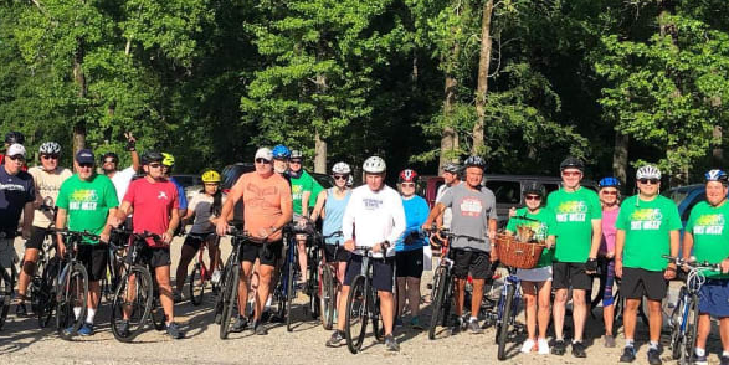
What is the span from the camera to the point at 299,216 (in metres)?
12.3

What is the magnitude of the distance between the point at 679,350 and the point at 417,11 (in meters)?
19.4

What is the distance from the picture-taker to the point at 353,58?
35.1 m

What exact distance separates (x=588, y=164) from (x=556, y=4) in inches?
331

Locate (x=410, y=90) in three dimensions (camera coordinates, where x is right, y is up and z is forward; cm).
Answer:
(190, 384, 4089)

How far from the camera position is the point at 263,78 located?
35.2 meters

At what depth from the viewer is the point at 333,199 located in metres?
12.2

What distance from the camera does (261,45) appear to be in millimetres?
35190

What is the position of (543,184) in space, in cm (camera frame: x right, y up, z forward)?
(408, -4, 2274)

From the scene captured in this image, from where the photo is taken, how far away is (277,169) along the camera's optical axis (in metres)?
12.4

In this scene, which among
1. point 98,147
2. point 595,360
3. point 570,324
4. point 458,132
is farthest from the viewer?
point 98,147

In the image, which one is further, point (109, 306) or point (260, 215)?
point (109, 306)

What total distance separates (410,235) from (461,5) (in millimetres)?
19199

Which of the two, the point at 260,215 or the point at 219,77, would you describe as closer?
the point at 260,215

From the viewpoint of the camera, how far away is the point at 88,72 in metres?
38.0

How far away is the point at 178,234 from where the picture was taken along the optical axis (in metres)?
11.2

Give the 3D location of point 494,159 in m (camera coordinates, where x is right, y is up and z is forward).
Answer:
(4.63, 0.82, 35.28)

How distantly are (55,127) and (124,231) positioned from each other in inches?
1812

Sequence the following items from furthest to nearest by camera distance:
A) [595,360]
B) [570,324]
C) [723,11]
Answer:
[723,11] > [570,324] > [595,360]

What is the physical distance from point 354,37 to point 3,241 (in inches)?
967

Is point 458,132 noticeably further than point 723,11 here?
Yes

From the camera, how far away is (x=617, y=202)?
477 inches

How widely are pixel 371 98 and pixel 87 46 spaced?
1148 cm
